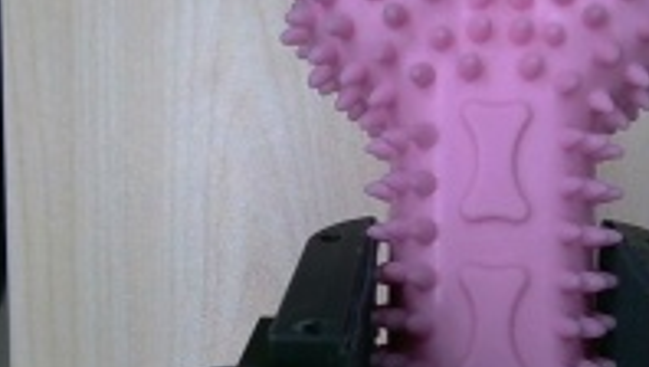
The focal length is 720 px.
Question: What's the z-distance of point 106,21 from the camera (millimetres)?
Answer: 208

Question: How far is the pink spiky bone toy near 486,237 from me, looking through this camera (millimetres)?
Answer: 72

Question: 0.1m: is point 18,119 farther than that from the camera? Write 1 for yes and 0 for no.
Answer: 1

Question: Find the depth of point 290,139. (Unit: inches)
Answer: 7.5

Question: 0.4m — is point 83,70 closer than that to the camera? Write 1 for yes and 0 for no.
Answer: 1

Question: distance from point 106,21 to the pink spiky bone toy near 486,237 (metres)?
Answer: 0.164

